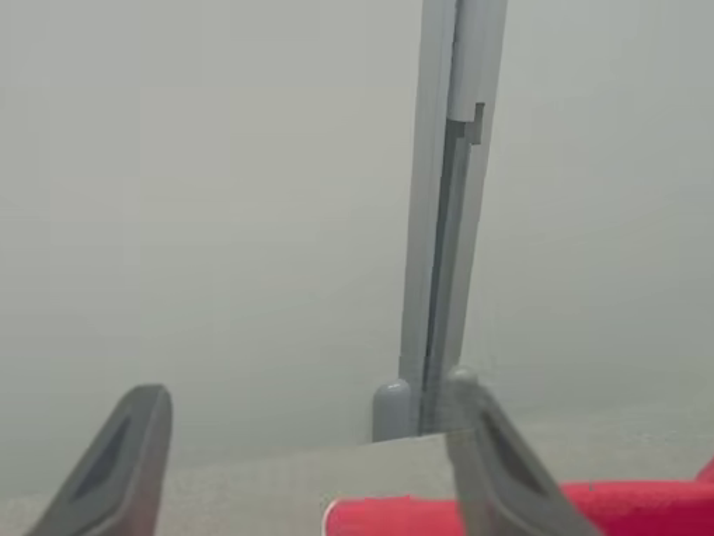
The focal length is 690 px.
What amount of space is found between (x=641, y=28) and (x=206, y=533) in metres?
0.55

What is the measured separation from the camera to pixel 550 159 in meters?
0.63

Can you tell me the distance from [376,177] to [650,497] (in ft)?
1.44

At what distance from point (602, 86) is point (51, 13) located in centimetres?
44.1

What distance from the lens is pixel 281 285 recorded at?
57.7 cm

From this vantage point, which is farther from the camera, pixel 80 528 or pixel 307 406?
pixel 307 406

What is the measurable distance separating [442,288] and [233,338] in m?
0.20

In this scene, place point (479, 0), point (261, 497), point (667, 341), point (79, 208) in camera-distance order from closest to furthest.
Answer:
point (261, 497), point (79, 208), point (479, 0), point (667, 341)

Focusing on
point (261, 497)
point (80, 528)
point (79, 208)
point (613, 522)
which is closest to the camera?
point (80, 528)

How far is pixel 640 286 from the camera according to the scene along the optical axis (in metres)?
0.71

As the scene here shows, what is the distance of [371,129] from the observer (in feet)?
1.84

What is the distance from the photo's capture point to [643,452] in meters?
0.36

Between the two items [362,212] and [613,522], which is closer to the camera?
[613,522]

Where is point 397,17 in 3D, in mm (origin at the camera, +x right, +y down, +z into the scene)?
(30, -186, 540)

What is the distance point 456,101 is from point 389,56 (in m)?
0.07

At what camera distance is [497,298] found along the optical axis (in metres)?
0.66

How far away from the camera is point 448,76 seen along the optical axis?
0.58 m

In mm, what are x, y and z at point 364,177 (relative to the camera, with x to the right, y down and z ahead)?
(6, -72, 573)

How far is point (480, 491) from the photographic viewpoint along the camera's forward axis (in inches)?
3.23

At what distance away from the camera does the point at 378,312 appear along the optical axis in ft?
2.03

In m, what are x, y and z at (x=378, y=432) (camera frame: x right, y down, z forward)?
(0.021, 0.159, 0.653)

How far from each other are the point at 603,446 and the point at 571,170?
1.089ft

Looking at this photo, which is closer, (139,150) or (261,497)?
(261,497)
